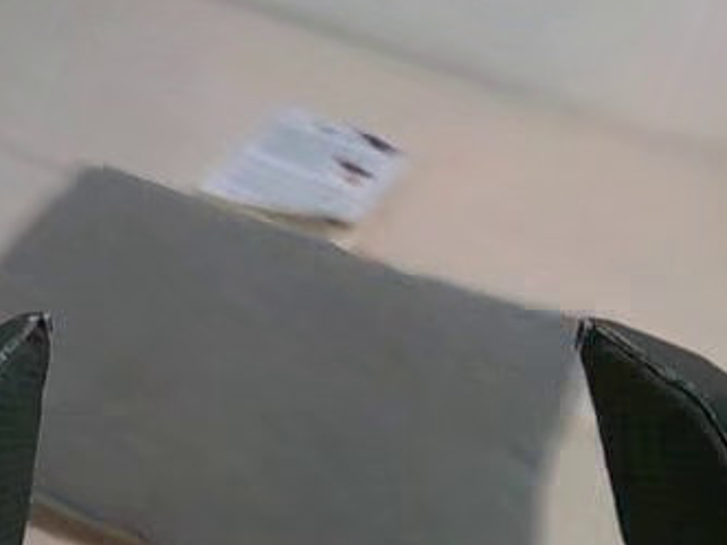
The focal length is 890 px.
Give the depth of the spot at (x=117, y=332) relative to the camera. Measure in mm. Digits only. 510
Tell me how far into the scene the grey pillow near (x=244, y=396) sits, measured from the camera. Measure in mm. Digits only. 498
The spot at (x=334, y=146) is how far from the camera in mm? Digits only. 876
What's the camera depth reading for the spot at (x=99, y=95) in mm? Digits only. 869
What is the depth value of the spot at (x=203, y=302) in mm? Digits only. 533
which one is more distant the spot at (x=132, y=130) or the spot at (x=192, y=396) spot at (x=132, y=130)
